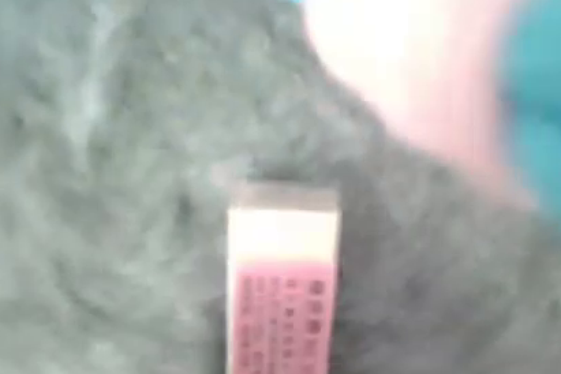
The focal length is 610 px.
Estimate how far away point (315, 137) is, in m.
0.094
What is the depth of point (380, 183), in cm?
9.8
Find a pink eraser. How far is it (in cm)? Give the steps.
Location: (281, 238)
Endpoints: (228, 352), (327, 354)
Apparent size = √((327 − 228)² + (354 − 352)²) = 99 px
Real size ≈ 1.5 cm
Depth = focal length × real size ÷ apparent size = 610 × 1.5 ÷ 99 = 9.2 cm
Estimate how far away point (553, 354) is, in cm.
11.5
